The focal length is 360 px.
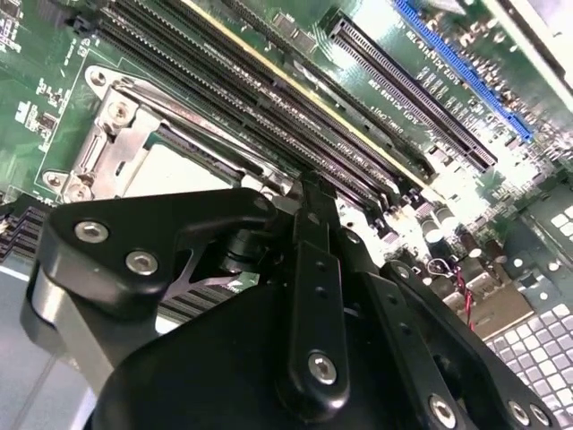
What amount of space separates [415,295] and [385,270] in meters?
0.013

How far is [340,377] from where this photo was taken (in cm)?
6.4

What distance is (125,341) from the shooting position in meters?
0.067

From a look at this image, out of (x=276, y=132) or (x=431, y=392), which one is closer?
(x=431, y=392)

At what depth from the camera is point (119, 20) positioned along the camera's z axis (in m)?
0.118

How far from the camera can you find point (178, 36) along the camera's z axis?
0.399 feet

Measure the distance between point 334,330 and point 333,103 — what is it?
0.092 metres

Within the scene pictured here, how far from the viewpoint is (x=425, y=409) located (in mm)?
62

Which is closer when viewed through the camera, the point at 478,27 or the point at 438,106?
the point at 478,27

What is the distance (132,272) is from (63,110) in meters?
0.107

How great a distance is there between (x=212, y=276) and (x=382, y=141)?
0.296 ft

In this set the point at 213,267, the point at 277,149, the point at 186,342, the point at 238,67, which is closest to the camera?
the point at 186,342

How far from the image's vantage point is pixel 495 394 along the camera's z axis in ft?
0.260

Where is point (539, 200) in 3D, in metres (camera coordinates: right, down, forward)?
(0.124, -0.006, 0.171)

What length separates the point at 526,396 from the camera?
0.273 ft

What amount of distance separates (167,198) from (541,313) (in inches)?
6.89

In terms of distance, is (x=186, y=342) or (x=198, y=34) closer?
(x=186, y=342)

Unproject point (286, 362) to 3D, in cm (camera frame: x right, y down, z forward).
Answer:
(0.0, 2.7, 6.4)

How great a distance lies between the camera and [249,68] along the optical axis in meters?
0.129

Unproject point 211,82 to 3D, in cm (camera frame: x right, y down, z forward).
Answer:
(-2.7, -4.8, 13.2)

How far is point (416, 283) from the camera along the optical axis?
0.116 m

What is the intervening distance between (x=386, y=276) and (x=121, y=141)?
0.374ft

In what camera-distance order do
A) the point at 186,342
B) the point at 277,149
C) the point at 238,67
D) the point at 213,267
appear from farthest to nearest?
the point at 277,149 > the point at 238,67 > the point at 213,267 > the point at 186,342
